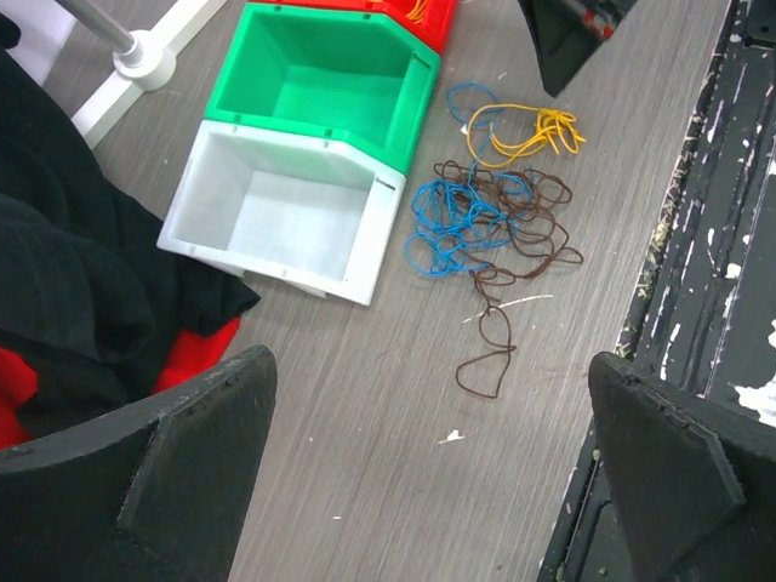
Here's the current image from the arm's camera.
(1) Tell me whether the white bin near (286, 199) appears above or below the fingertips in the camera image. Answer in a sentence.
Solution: The white bin near (286, 199) appears above the fingertips in the camera image.
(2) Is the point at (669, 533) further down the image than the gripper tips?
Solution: Yes.
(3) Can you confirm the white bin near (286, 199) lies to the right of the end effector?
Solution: no
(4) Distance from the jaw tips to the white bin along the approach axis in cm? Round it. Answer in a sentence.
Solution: To be level with the white bin, the gripper must still advance 32 centimetres.
